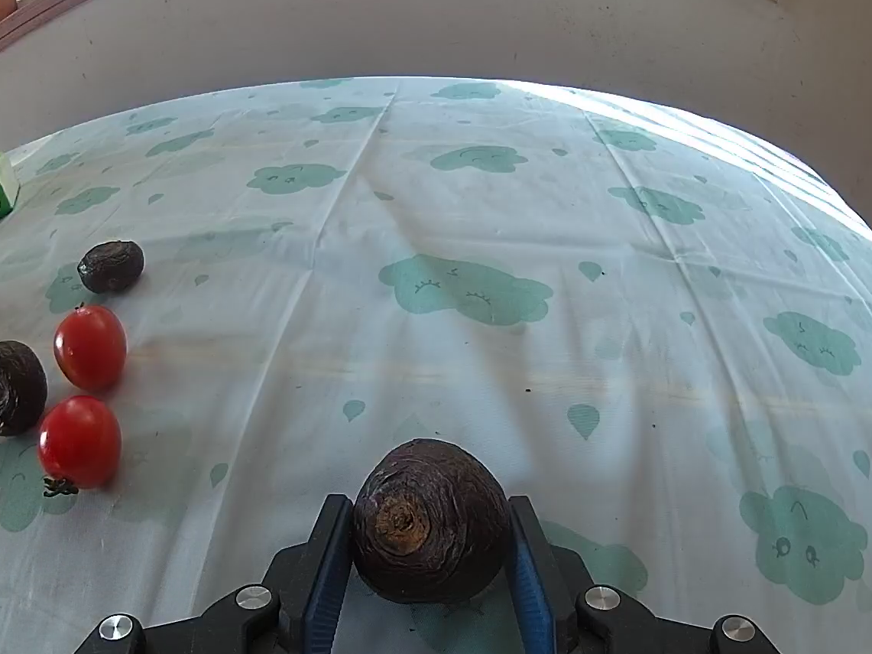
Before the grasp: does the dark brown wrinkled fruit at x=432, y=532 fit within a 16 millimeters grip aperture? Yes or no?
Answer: no
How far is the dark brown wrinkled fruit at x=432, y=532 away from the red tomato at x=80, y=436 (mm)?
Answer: ~112 millimeters
